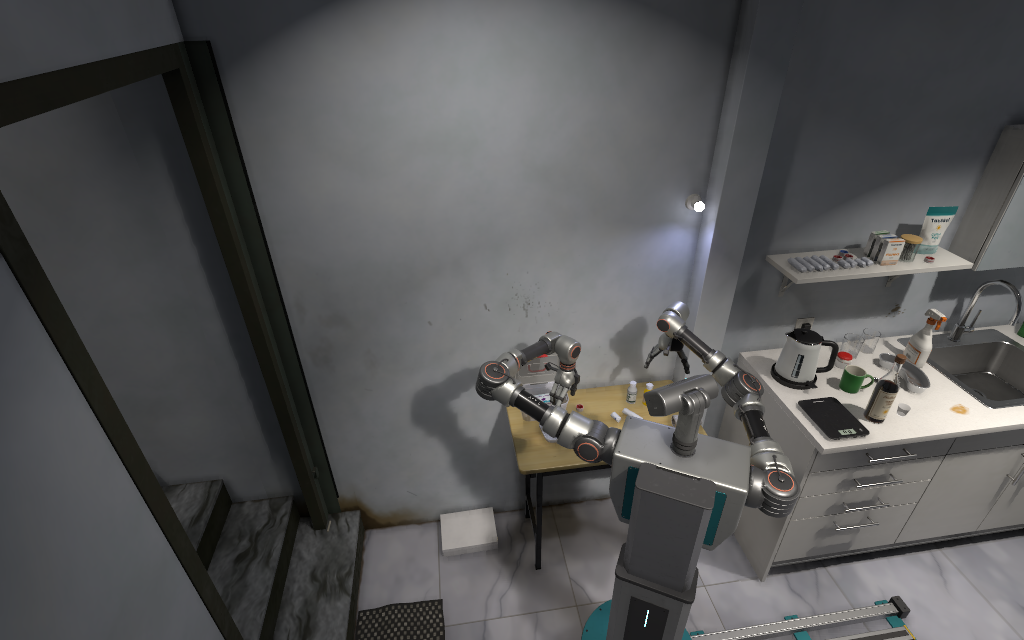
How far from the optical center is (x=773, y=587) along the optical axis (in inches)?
97.00

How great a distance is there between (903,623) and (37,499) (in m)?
3.04

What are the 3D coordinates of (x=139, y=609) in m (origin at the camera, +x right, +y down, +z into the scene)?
(-0.770, 0.599, 1.099)

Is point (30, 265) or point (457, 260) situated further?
point (457, 260)

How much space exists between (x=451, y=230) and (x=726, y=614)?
205.7 centimetres

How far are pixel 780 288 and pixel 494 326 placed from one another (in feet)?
4.14

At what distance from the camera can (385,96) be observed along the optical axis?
169.4 cm

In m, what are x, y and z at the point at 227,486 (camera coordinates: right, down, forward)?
(-1.320, 0.772, 2.466)

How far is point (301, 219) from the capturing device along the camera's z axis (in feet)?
6.11

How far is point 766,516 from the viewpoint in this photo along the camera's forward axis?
94.07 inches

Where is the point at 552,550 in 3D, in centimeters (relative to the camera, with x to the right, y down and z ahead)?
(20.1, 114.6, 264.3)

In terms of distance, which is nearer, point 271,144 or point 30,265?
point 30,265

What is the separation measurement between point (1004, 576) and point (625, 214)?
8.233 ft

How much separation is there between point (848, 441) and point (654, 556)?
1.05 metres

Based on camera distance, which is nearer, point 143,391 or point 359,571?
point 143,391

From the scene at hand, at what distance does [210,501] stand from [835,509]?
2.70m

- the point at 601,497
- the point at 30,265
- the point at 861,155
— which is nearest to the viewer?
the point at 30,265

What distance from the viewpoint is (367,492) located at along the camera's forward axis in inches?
103.13

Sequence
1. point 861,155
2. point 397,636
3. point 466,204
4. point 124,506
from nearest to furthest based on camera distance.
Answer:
point 124,506
point 466,204
point 861,155
point 397,636

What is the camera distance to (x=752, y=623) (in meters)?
2.33

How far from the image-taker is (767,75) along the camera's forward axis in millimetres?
1729

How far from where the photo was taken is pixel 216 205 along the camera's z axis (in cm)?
170.4

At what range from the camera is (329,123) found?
1.71 metres
